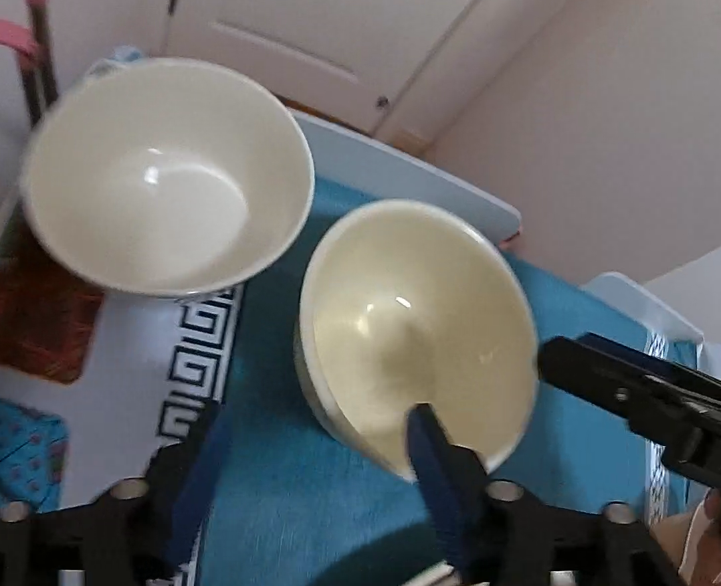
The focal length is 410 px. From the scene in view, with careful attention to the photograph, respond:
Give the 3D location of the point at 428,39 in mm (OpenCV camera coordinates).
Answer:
(200, -693, 962)

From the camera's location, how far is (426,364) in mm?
199

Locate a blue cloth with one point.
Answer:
(292,540)

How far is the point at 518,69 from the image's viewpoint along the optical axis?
1002 mm

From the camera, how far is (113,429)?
0.138 meters

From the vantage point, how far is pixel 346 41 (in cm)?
99.7

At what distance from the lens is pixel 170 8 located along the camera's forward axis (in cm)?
86.8

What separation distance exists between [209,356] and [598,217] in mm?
697

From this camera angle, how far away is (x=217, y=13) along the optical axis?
908 mm

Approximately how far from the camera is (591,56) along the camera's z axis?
2.370ft

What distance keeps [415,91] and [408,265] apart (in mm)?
1126

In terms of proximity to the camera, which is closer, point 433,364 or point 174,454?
point 174,454

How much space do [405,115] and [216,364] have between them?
1229mm

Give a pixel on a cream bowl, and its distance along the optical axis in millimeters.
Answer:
(419,333), 203 millimeters

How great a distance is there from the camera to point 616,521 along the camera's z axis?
0.210 feet

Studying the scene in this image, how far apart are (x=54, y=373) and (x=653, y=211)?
727 mm

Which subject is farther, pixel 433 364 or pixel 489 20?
pixel 489 20

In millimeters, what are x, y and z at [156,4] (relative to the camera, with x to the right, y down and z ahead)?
(-540, -827, 836)

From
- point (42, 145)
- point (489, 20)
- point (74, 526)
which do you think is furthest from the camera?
point (489, 20)
